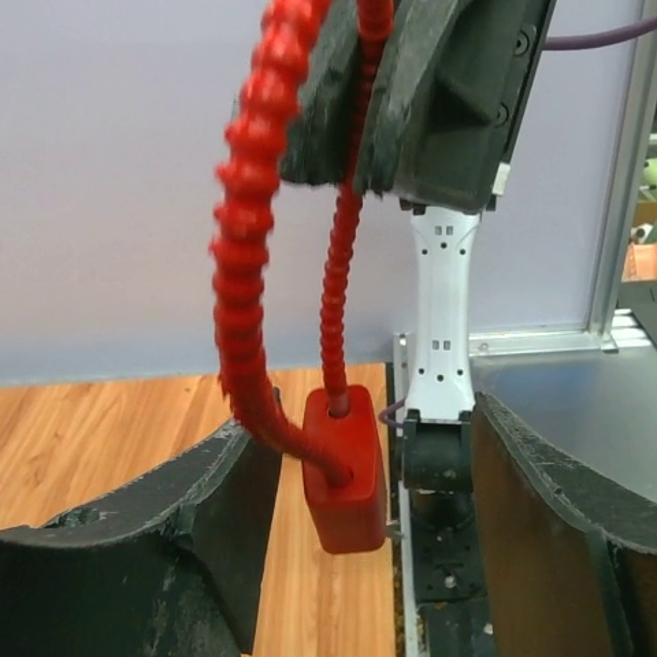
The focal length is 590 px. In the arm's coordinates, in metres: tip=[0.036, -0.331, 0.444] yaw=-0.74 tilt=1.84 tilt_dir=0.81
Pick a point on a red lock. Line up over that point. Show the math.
Red lock: at (349, 507)
Going straight down, the gripper lands: below the picture
Offset right in the picture ≈ -0.006 m
Offset up in the picture ≈ -0.026 m (as if seen from straight overhead; perspective puts the point's pixel above the landing spot)
Picture right, in the arm's axes = (cos(yaw), sin(yaw)) = (cos(-0.74), sin(-0.74)) = (0.738, -0.674)
Picture up, in the arm's axes = (-sin(yaw), cos(yaw)) = (0.674, 0.738)
Move = offset right × picture right + offset up × picture up = -0.006 × (0.738, -0.674) + (-0.026) × (0.674, 0.738) = (-0.022, -0.015) m
Goal = tip + move = (0.036, -0.331) + (-0.022, -0.015) = (0.014, -0.346) m
Length of the move = √((-0.022)² + (-0.015)²) = 0.027 m
Already lined up (within 0.02 m)? 0.027 ≥ 0.02, so no
